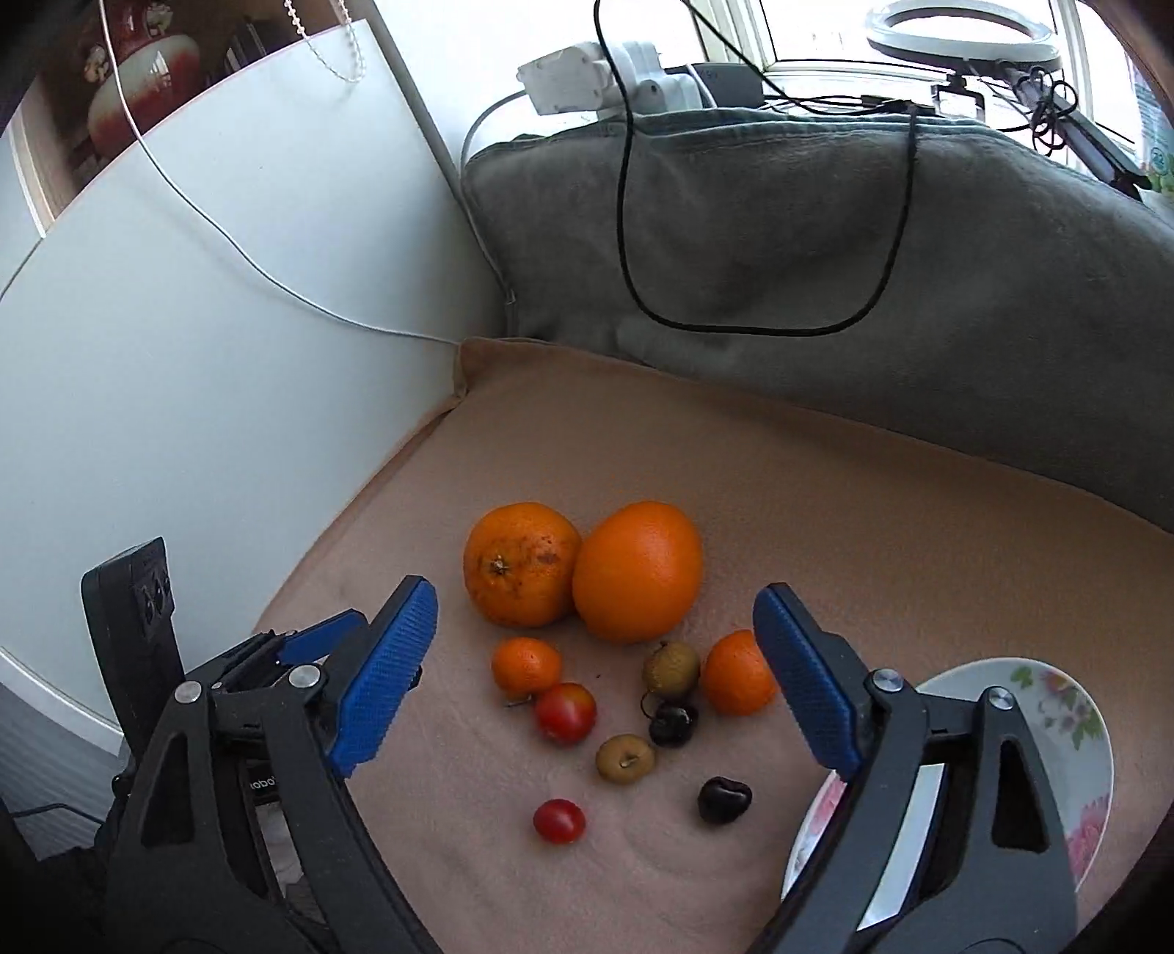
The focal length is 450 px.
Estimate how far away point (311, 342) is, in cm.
31.5
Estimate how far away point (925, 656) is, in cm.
17.7
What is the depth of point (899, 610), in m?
0.200
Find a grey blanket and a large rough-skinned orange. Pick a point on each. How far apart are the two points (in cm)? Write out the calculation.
Grey blanket: pixel (760, 223), depth ≈ 21.1 cm
Large rough-skinned orange: pixel (637, 571), depth ≈ 22.7 cm
Gap in the image plane ≈ 20.0 cm
Depth gap = 22.7 - 21.1 = 1.6 cm
Total distance = √(gap in the image plane² + depth gap²) = √(20.0² + 1.6²) = 20.1 cm
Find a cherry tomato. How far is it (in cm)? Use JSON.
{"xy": [564, 710], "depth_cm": 20.3}
